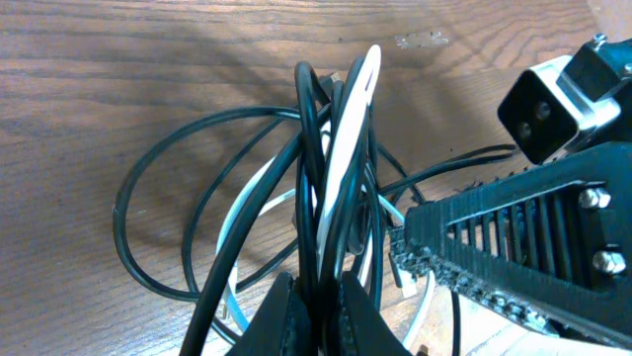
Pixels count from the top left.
distance from camera to the point at (174,318)? (Unit: centimeters) Number only. -> 18.0
Based on this photo, what's the distance between the point at (174,318) and the point at (29,205)? (Unit: centimeters) Number only. -> 9.6
Figure out whether the point at (313,51) or the point at (464,47) is nearer the camera. -> point at (313,51)
Relative to the point at (583,323), how far back does the point at (487,142) sit? (Unit: centimeters) Number only. -> 26.1
Estimate the true distance between the point at (138,182) and the point at (313,51). (Unit: centimeters) Number only. -> 17.2
